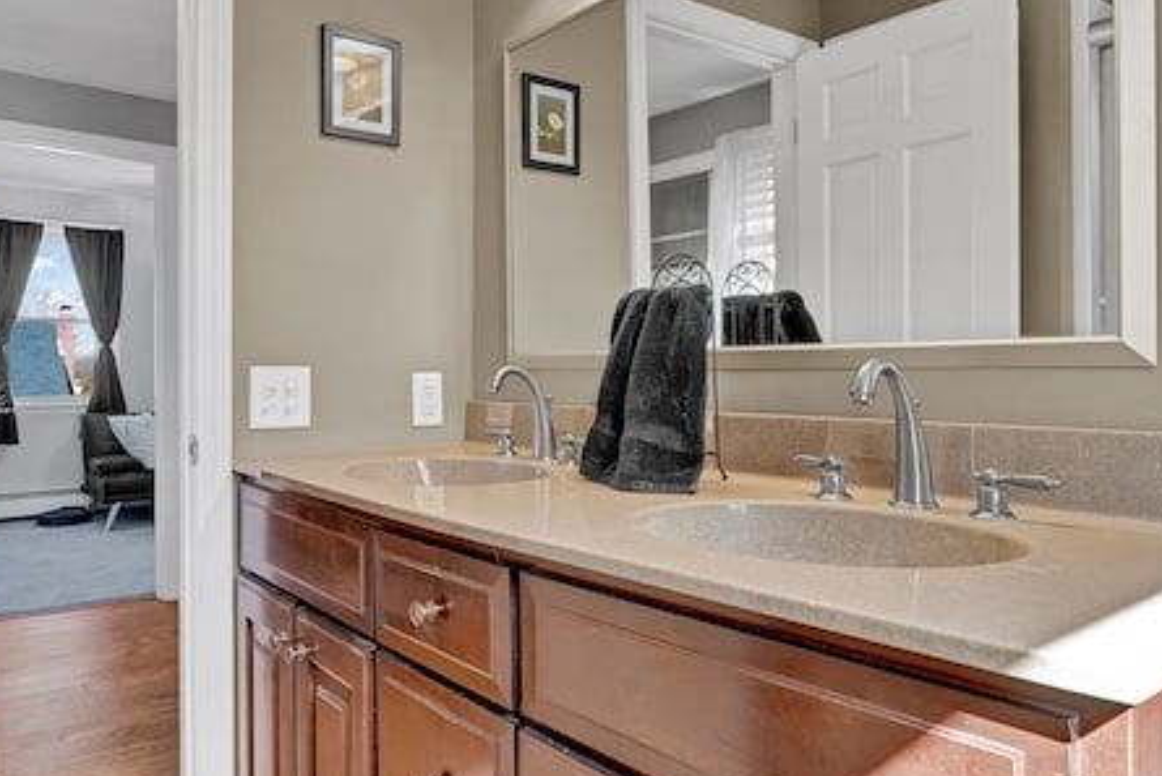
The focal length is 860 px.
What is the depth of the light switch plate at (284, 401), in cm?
179.5
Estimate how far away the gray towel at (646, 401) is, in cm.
130.4
